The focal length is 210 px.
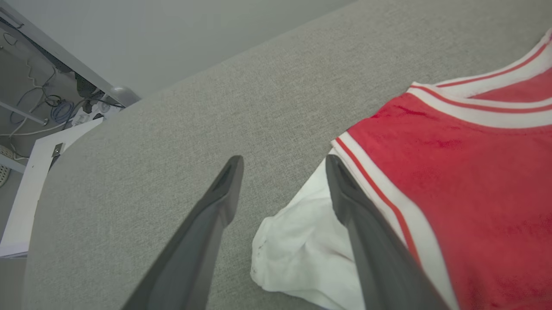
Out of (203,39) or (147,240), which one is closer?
(147,240)

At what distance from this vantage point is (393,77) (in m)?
0.194

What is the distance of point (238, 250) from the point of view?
15.9cm

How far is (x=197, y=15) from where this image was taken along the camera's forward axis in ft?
1.357

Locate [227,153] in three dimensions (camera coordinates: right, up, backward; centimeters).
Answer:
(-4.4, -0.5, -19.7)

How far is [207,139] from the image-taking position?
0.691 ft

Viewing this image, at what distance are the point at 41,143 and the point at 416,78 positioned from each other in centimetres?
90.7

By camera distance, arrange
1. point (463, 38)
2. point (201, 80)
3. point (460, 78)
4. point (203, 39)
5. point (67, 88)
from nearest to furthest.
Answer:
point (460, 78) < point (463, 38) < point (201, 80) < point (203, 39) < point (67, 88)

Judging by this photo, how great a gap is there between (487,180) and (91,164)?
37.1cm

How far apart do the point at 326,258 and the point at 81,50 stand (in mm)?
554

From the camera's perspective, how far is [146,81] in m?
0.498

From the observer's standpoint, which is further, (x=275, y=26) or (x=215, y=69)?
(x=275, y=26)

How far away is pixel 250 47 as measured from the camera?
1.650ft

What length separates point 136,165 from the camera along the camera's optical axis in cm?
22.1

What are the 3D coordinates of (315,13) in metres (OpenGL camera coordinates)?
(0.093, 0.315, -0.487)

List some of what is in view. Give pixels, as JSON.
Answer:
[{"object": "white equipment case", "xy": [32, 189]}]

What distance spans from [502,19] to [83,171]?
49.3 centimetres

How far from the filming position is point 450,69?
185 millimetres
